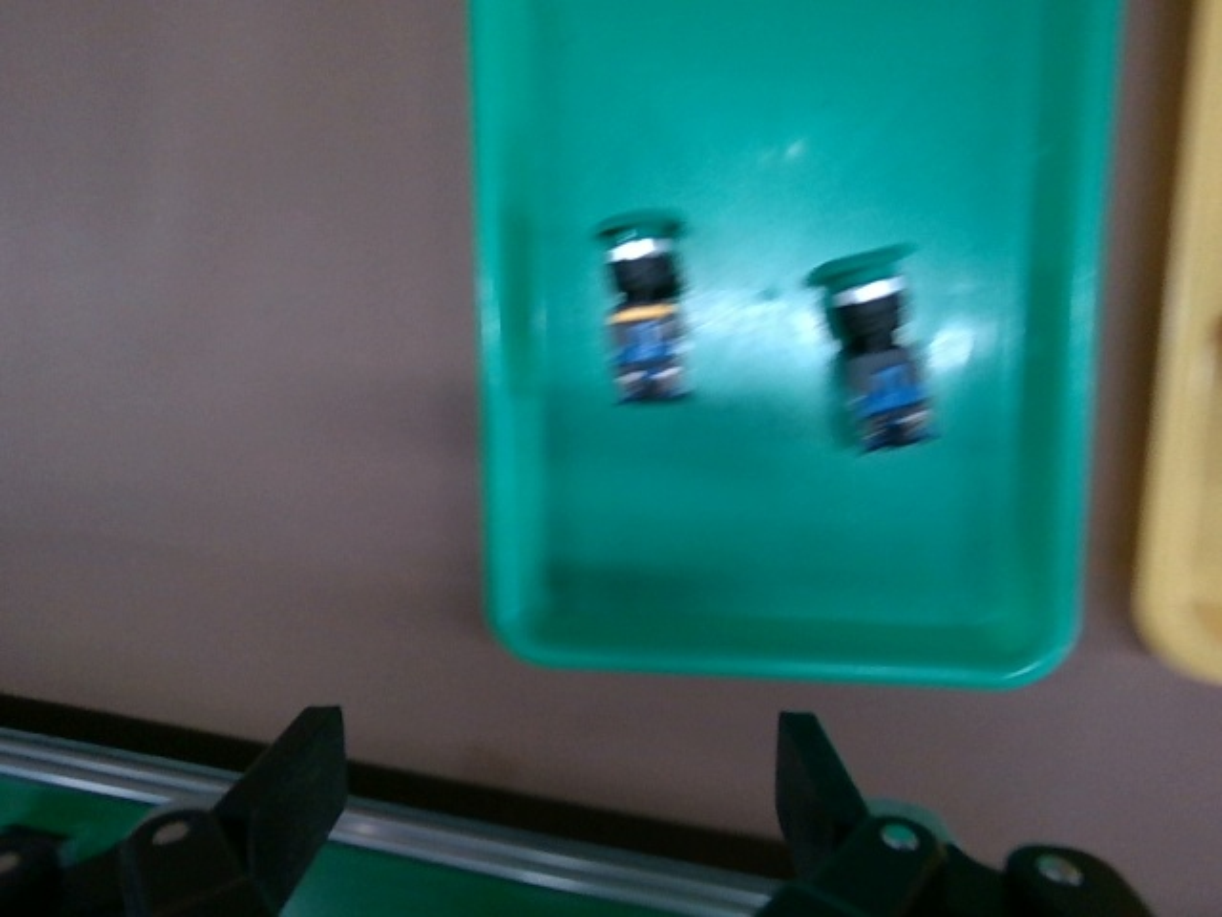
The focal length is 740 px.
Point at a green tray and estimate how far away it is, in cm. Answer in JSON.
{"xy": [707, 533], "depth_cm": 34.4}
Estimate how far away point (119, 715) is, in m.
0.408
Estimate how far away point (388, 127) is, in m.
0.341
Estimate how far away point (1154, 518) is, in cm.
30.4
